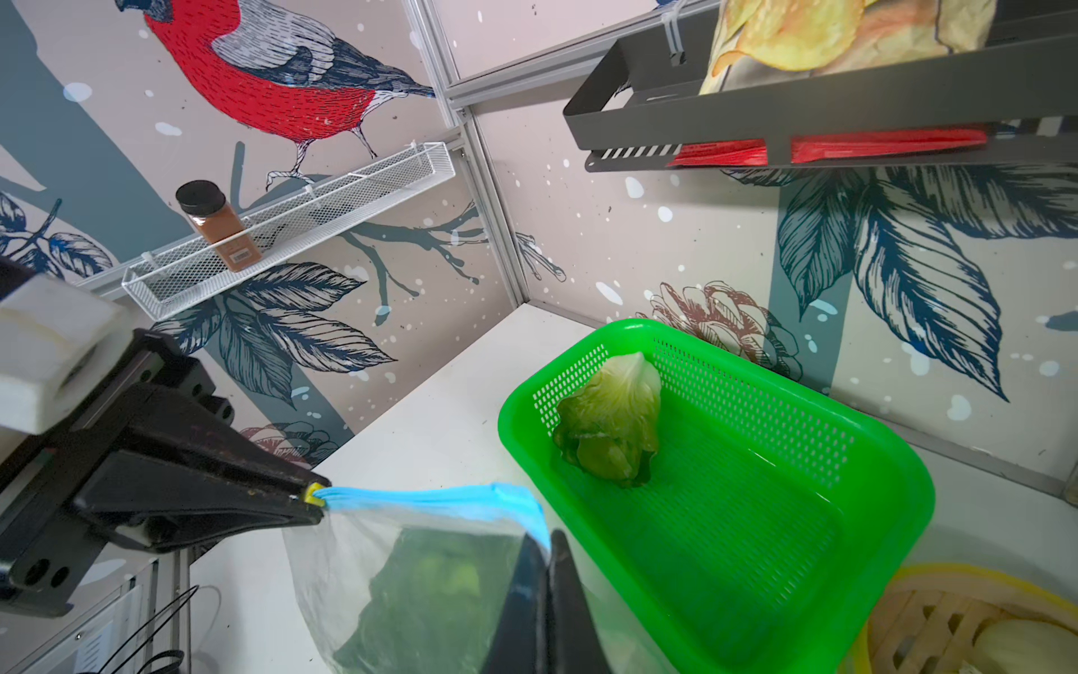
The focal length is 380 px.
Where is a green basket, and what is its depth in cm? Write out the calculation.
Position in the image: (750, 553)
Edge pixels: (628, 604), (773, 373)
Span in the image = sqrt((773 - 628)^2 + (604 - 373)^2) = 273 px
Real span ≈ 26.7 cm
Distance from the camera = focal length * real span / span in the image = 380 * 26.7 / 273 = 37.2 cm
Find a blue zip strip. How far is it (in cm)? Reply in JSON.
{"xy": [361, 499], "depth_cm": 18.7}
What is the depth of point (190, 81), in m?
0.50
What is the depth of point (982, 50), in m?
0.18
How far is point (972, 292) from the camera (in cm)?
36.7
